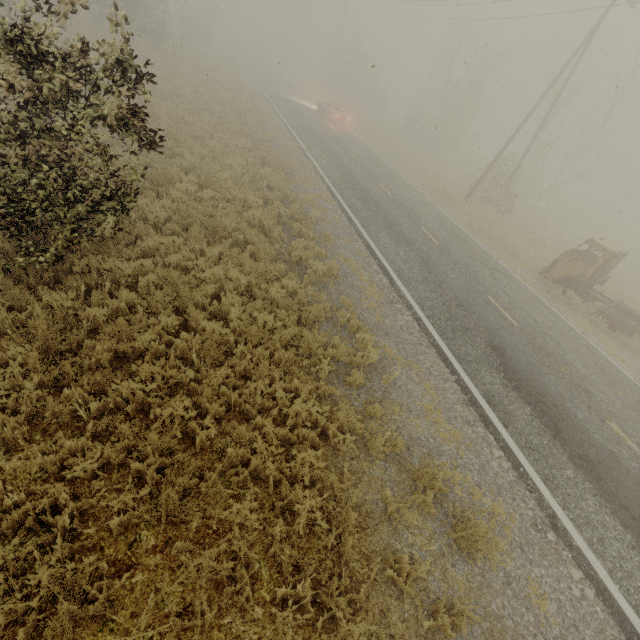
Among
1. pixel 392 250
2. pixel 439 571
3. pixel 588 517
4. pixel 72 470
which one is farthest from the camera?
pixel 392 250

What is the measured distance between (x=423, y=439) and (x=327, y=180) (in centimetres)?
1352

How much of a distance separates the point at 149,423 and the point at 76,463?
3.35 ft

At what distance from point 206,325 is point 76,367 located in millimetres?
2132

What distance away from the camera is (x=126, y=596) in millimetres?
3545

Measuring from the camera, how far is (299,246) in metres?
9.54

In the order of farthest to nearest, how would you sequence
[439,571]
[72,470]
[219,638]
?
[439,571] → [72,470] → [219,638]

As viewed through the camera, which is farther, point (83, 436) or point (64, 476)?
point (83, 436)

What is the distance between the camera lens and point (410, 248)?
1250 centimetres

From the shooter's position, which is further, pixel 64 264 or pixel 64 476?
pixel 64 264

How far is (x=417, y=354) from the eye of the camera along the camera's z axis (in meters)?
8.09

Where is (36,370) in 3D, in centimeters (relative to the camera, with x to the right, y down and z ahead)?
(-431, 77, 487)

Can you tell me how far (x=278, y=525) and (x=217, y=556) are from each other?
0.81 m

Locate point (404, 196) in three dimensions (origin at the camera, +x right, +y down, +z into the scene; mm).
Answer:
(4704, -6875, 17812)

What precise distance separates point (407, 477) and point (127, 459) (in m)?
4.33

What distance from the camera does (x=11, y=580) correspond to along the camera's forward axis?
10.3 ft

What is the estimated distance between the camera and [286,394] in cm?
574

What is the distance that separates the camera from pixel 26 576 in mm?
3332

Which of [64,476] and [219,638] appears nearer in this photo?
[219,638]

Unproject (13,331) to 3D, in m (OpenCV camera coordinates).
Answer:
(-5.16, 0.19, 5.38)

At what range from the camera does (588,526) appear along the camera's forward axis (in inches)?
223

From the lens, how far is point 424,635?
157 inches
